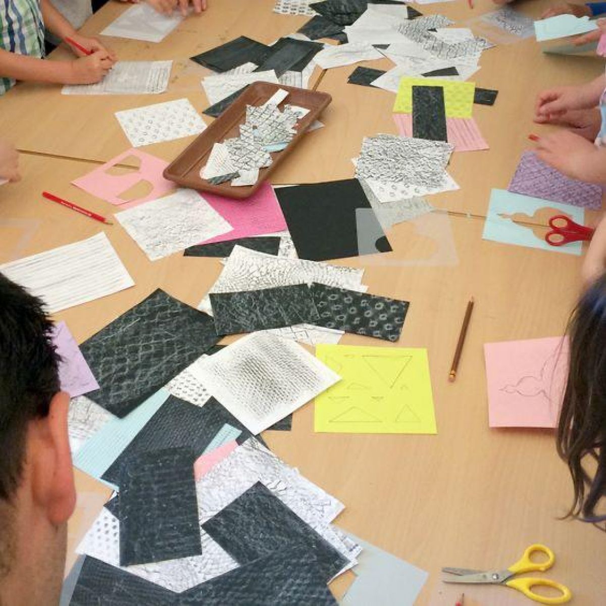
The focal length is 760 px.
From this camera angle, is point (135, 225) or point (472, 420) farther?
point (135, 225)

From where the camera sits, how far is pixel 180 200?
146 centimetres

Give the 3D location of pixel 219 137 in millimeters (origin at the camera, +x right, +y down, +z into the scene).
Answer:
(-175, -348, 1596)

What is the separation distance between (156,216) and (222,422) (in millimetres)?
505

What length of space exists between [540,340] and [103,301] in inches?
27.7

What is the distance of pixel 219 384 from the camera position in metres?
1.12

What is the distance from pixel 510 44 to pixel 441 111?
39 centimetres

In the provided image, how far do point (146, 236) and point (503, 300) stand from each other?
25.0 inches

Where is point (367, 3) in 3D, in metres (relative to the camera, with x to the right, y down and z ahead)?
(0.17, -0.81, 2.06)

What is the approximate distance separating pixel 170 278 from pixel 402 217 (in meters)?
0.44

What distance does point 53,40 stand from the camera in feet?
6.56

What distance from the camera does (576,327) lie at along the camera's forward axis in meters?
0.87

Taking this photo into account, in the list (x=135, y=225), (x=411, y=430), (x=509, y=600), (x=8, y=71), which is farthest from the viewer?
(x=8, y=71)

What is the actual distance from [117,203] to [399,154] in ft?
1.87

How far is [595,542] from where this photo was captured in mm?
926

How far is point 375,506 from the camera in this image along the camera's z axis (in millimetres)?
971

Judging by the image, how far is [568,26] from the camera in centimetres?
182

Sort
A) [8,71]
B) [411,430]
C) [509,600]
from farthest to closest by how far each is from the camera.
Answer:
[8,71] > [411,430] > [509,600]

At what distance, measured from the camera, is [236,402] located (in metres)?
1.09

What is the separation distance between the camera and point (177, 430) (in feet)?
3.49

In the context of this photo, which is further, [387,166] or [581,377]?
[387,166]

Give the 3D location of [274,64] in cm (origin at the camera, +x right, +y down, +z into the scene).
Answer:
(-7, -57, 183)

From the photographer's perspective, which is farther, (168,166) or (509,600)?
(168,166)
